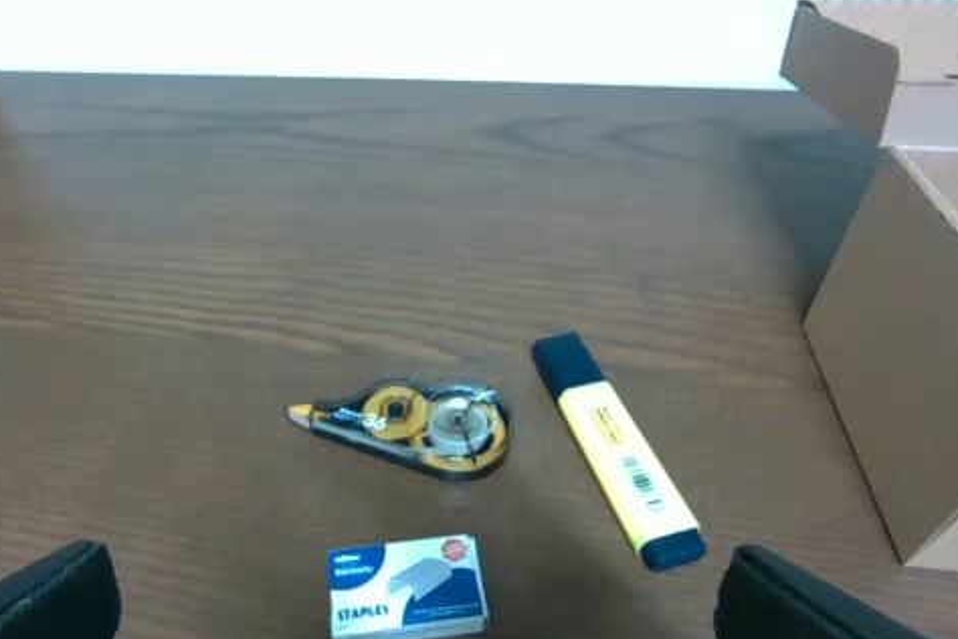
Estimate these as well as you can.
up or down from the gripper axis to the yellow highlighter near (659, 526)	Down.
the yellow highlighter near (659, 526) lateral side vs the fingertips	Right.
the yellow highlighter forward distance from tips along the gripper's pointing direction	11.6 cm.
